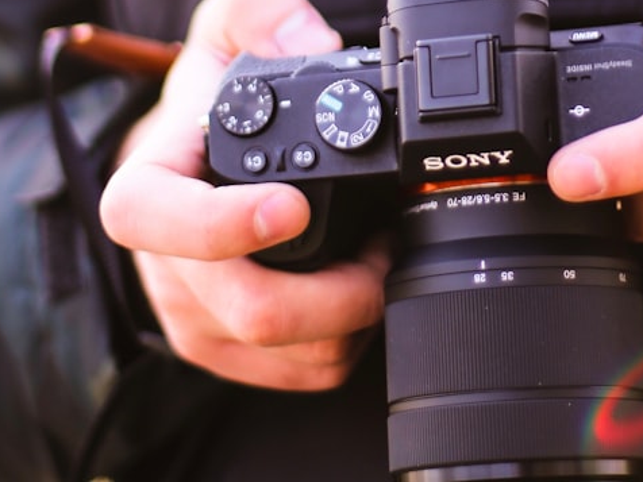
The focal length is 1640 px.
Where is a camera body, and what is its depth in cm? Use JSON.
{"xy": [426, 101], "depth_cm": 44.7}
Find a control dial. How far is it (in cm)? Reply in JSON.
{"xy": [347, 114], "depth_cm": 46.4}
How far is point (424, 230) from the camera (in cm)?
47.7
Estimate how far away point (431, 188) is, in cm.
47.7
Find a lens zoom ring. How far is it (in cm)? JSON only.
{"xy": [515, 434], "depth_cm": 44.7}
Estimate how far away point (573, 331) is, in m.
0.46
